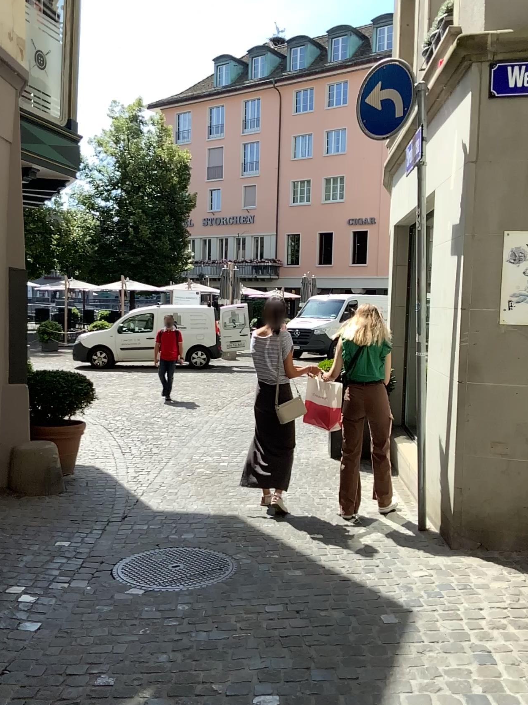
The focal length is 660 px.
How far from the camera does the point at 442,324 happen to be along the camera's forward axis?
14.1 feet

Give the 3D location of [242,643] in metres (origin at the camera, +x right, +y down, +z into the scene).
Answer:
(-0.09, 1.28, 2.95)

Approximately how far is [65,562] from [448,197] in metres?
3.26

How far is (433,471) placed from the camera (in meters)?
4.51

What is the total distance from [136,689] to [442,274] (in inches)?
117

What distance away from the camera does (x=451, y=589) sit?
3.46 metres

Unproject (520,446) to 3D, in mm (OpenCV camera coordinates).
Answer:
(1592, 584, 4104)

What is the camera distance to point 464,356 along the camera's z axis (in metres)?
4.17

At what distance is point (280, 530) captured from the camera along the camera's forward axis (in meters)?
4.64

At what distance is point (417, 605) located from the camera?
3271 millimetres

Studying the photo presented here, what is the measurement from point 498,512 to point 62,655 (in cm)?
269

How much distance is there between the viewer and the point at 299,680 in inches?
103

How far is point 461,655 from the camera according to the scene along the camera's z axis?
277 cm

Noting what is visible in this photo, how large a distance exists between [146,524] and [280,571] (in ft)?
4.37

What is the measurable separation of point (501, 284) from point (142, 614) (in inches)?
110

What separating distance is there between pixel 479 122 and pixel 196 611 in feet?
10.6

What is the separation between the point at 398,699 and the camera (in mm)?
2467

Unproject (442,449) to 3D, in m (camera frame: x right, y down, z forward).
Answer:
(1.17, 0.64, 4.35)
